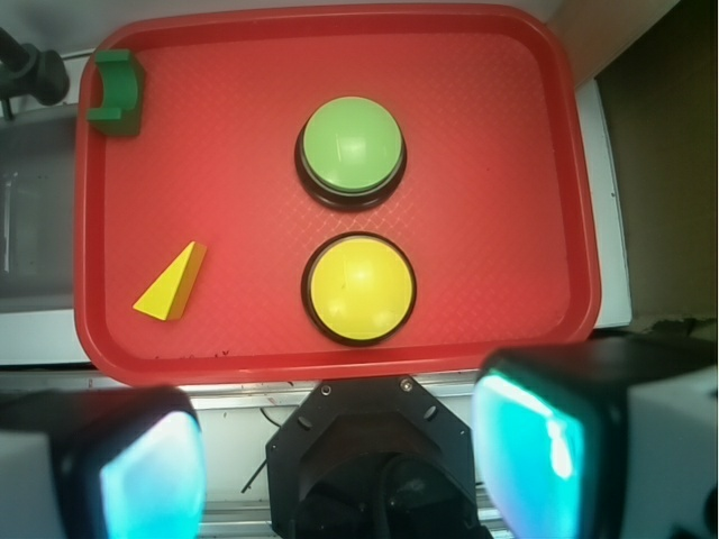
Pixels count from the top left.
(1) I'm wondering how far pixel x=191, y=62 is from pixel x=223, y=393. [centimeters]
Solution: 27.2 cm
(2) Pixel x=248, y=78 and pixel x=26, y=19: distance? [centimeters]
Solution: 19.8 cm
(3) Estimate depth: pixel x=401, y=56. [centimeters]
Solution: 30.7 cm
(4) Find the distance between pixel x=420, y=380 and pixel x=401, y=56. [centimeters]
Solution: 26.8 cm
